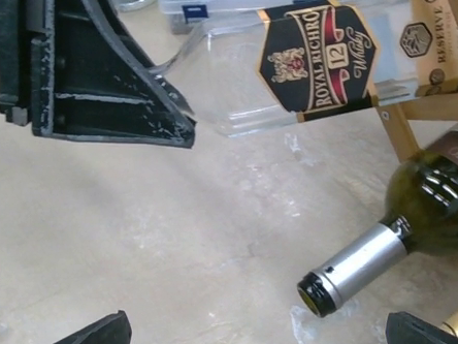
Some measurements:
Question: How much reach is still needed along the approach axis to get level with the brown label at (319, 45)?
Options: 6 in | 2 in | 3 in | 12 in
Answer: 6 in

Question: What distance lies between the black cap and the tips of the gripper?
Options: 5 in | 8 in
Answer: 5 in

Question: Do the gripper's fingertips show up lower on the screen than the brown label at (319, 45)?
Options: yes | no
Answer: yes

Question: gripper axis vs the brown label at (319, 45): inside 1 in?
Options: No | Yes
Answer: No

